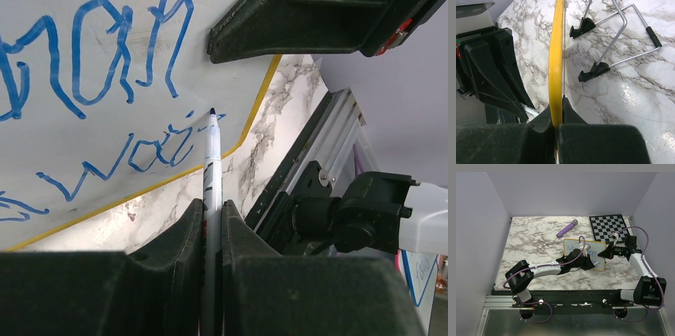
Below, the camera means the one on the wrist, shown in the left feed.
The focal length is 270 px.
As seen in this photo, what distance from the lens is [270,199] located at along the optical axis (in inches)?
15.14

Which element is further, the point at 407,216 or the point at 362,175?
the point at 362,175

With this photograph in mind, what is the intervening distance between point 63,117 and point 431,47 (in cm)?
53.7

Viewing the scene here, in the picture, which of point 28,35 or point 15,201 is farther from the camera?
point 15,201

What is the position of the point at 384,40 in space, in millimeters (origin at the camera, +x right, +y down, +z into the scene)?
(76, -63, 130)

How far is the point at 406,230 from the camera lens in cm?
26.8

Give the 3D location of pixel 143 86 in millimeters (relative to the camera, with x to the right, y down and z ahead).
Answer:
(-35, -36, 116)

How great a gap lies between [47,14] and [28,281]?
74mm

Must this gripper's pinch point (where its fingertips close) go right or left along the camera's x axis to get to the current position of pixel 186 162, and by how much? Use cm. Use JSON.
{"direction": "left", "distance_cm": 2.2}

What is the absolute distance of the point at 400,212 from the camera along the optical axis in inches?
10.58

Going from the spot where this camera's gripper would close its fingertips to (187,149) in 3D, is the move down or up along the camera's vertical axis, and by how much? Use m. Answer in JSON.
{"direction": "up", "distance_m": 0.034}

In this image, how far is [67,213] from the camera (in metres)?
0.170

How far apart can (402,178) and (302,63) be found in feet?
0.849

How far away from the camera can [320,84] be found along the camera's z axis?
1.633 feet

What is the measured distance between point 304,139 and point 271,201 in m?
0.134

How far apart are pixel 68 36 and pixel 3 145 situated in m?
0.052

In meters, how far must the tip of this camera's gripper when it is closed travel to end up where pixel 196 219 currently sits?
0.036

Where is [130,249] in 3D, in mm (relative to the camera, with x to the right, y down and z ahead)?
(-87, 71, 248)

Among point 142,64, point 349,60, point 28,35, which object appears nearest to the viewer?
point 28,35

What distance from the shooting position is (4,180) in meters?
0.117

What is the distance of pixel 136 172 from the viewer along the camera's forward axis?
17.4cm

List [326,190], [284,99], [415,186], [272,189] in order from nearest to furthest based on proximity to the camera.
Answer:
[415,186]
[272,189]
[284,99]
[326,190]

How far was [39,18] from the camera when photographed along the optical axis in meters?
0.074

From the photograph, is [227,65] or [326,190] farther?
[326,190]

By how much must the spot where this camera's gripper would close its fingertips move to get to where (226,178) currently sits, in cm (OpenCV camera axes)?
(0.7, -1.1, 18.0)

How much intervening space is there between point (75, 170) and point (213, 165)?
0.230ft

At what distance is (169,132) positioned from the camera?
156 millimetres
